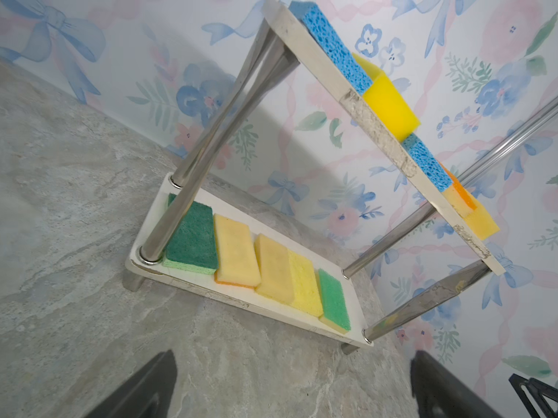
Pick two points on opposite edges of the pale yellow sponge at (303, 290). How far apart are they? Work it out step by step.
True size ≈ 11.7 cm
Opposite edges: (296, 253), (308, 313)
Size in pixels = √((308 - 296)² + (313 - 253)²) = 61 px
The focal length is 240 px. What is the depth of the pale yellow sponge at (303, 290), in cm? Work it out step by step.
Distance from the camera = focal length × true size / size in pixels = 240 × 11.7 / 61 = 46.0 cm
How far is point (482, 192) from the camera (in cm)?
83.5
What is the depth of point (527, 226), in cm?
71.1
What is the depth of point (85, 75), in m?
0.483
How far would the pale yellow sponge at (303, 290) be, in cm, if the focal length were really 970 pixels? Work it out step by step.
Distance from the camera = focal length × true size / size in pixels = 970 × 11.7 / 61 = 186.0 cm
